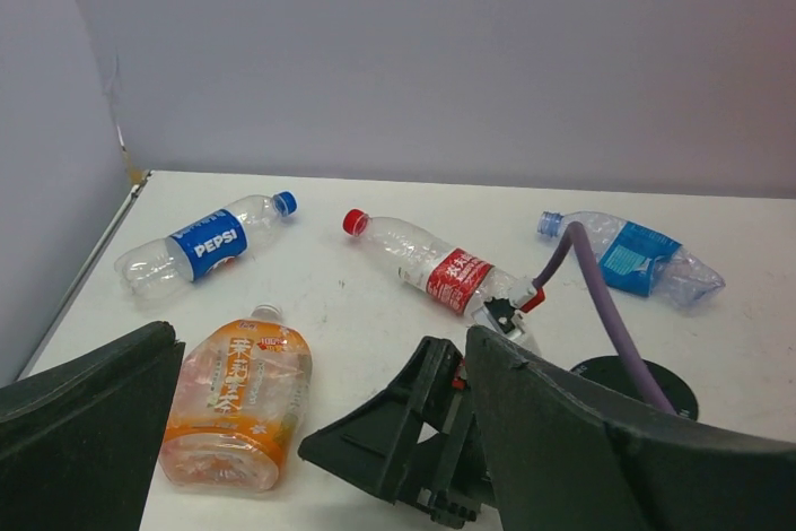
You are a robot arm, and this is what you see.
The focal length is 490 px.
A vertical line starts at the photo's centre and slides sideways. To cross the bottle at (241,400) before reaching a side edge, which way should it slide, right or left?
Left
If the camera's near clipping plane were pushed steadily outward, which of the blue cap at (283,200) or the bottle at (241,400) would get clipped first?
The bottle
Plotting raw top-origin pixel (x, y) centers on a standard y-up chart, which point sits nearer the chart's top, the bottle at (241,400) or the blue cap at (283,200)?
The bottle
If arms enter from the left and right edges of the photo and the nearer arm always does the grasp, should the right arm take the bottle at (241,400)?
No
